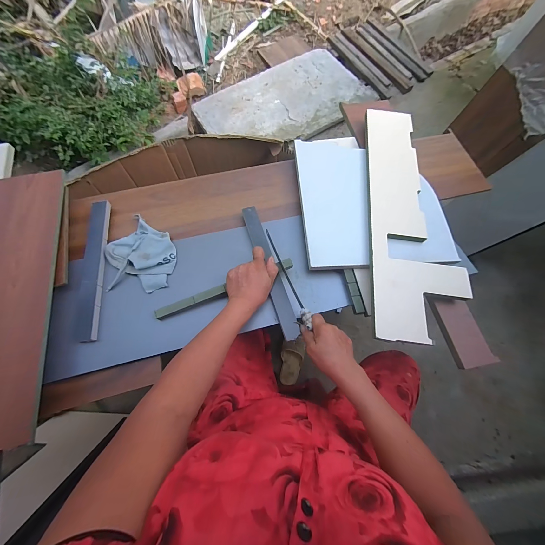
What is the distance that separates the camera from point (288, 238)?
0.561 meters

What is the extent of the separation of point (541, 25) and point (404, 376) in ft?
4.767

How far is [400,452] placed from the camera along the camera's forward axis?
311 millimetres

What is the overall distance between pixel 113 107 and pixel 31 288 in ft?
4.108

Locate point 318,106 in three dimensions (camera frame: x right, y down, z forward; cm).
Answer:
(27.0, -98.6, 146.1)

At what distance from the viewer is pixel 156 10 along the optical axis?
138.4cm

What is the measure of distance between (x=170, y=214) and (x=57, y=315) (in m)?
0.300

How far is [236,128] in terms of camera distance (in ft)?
4.535

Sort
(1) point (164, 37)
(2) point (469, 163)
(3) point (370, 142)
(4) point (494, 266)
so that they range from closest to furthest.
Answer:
(3) point (370, 142) < (2) point (469, 163) < (4) point (494, 266) < (1) point (164, 37)

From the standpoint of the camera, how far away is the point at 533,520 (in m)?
0.816

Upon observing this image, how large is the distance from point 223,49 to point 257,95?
23.80 inches

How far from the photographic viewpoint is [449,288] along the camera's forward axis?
1.546 ft

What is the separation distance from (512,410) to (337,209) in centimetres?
110.3

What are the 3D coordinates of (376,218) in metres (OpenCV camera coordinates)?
(0.221, -0.116, 0.527)

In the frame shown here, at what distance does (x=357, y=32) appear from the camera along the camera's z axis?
5.489ft

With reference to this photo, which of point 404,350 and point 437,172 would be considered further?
point 404,350

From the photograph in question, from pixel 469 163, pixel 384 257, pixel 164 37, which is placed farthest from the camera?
pixel 164 37

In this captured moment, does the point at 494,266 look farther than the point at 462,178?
Yes

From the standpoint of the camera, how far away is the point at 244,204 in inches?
24.05

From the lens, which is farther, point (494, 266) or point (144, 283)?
point (494, 266)

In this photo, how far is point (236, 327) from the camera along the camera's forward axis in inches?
16.12

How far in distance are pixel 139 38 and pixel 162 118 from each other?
0.413 m

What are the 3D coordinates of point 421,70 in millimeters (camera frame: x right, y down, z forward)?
(981, -1329, 1620)
